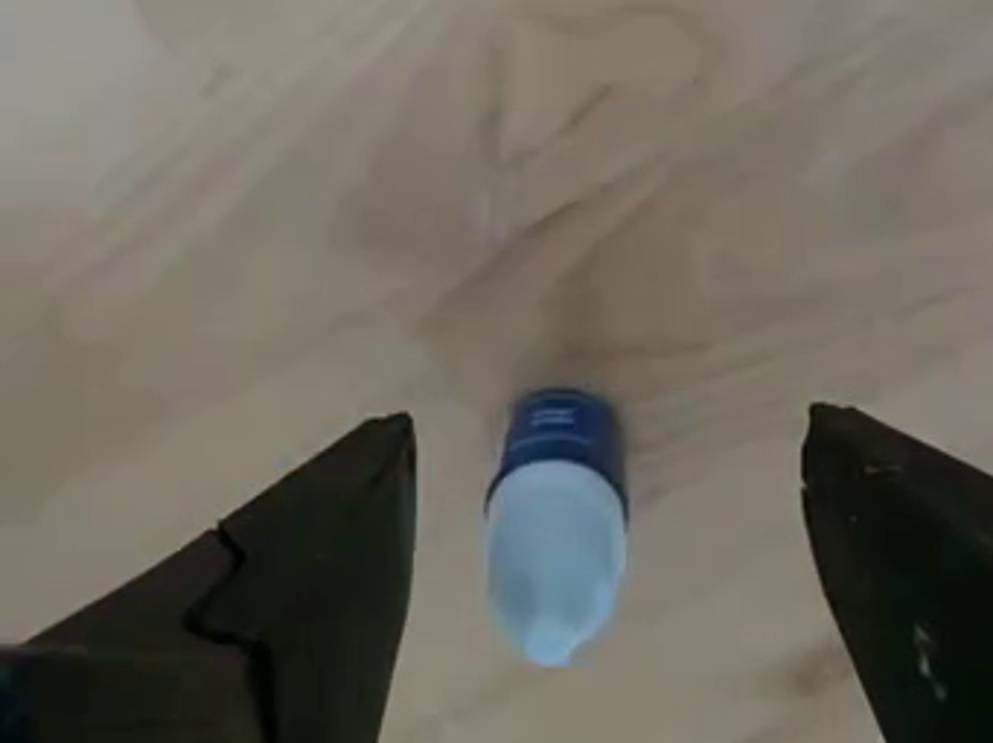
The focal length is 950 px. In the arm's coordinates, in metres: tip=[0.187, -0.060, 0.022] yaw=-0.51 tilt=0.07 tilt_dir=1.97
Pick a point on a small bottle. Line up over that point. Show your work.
Small bottle: at (557, 523)
Spot straight below the gripper: (595, 325)
Gap right in the image ≈ -0.005 m
Gap up in the image ≈ -0.014 m
Image right, in the arm's axes = (cos(yaw), sin(yaw)) = (cos(-0.51), sin(-0.51)) = (0.873, -0.488)
Image up, in the arm's axes = (-sin(yaw), cos(yaw)) = (0.488, 0.873)
Move = gap right × image right + gap up × image up = -0.005 × (0.873, -0.488) + (-0.014) × (0.488, 0.873) = (-0.011, -0.010) m
Goal = tip + move = (0.187, -0.060) + (-0.011, -0.010) = (0.176, -0.070) m
Length of the move = √((-0.011)² + (-0.010)²) = 0.015 m
Lined up before the move (within 0.02 m)? 0.015 < 0.02, so yes
